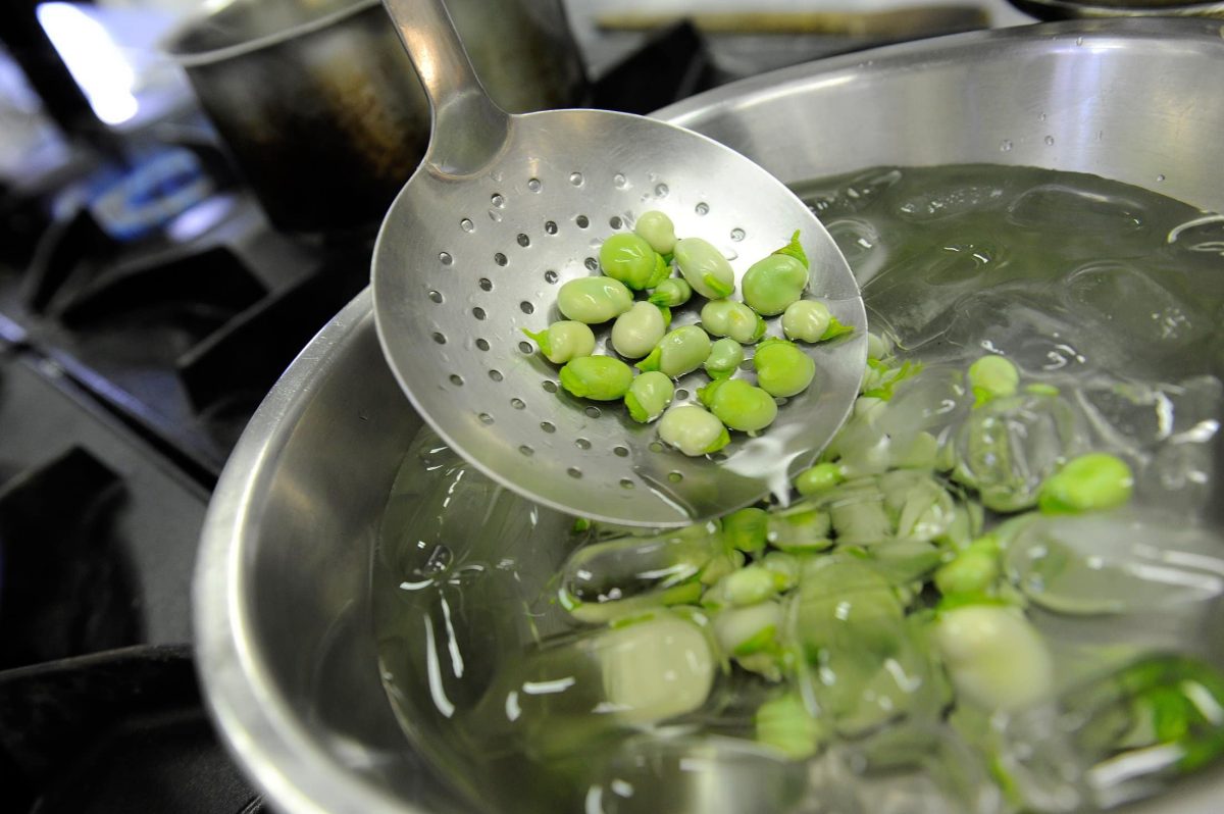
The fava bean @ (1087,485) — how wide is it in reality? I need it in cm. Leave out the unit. 1.1
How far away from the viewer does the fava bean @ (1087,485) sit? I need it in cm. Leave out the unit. 21.5
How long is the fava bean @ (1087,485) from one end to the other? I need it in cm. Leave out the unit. 1.9
